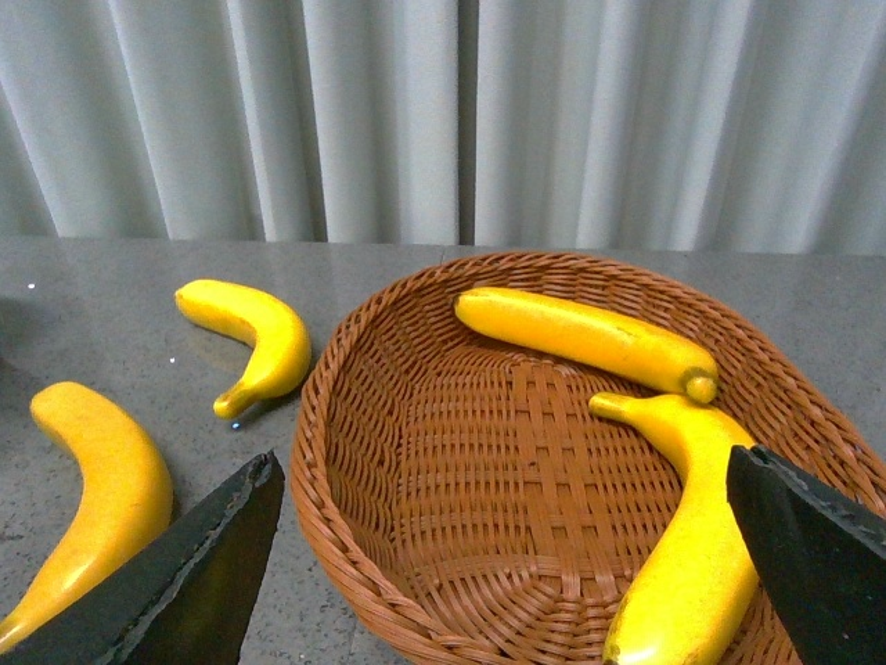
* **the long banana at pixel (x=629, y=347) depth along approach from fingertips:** 22 centimeters
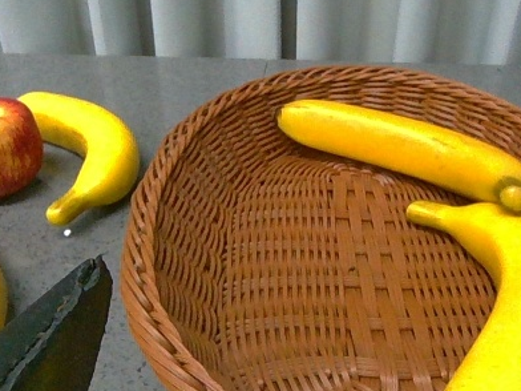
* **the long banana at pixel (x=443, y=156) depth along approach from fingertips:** 22 centimeters
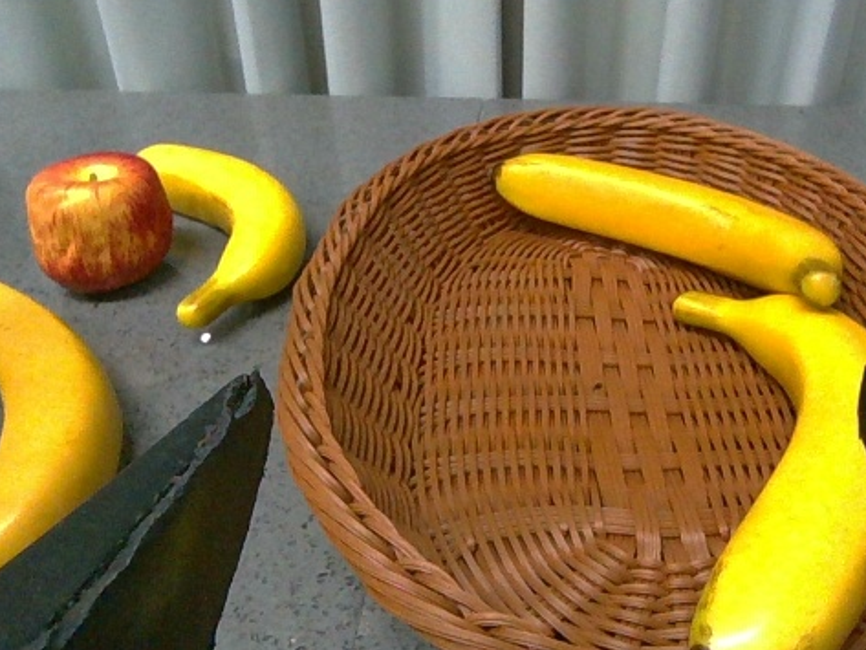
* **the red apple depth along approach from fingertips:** 24 centimeters
